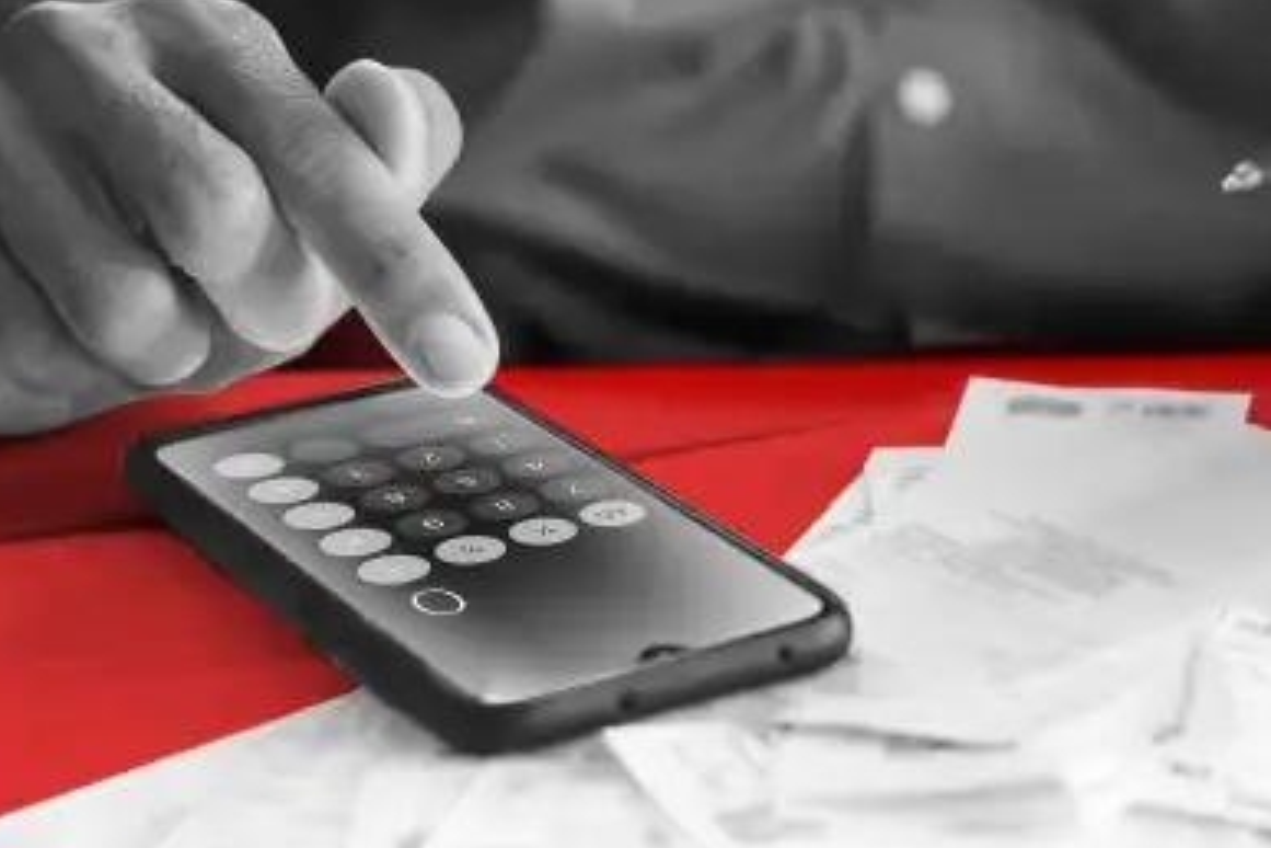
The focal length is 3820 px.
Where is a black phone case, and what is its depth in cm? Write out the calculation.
Pixel: (415, 672)
Edges: (133, 488), (835, 659)
Span in the image = sqrt((835 - 133)^2 + (659 - 488)^2) = 723 px
True span: about 13.6 cm
Depth = focal length * true span / span in the image = 3820 * 13.6 / 723 = 71.9 cm
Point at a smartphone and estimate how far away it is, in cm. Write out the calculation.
Pixel: (487, 566)
Edges: (133, 461), (835, 659)
Span in the image = sqrt((835 - 133)^2 + (659 - 461)^2) = 729 px
True span: about 14.4 cm
Depth = focal length * true span / span in the image = 3820 * 14.4 / 729 = 75.5 cm
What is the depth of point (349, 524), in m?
0.773
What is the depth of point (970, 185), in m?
1.025
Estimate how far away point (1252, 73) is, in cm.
104.0
